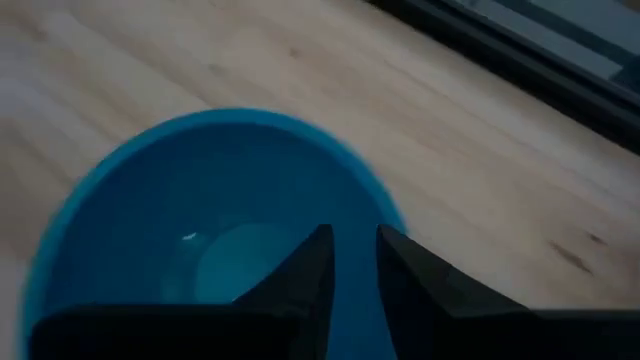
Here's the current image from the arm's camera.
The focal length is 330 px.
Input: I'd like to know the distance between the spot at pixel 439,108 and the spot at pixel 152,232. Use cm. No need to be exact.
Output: About 19 cm
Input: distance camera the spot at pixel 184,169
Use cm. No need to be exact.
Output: About 16 cm
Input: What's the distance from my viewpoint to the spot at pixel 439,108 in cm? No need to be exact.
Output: About 21 cm
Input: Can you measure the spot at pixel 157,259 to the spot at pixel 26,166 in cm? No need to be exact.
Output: About 12 cm
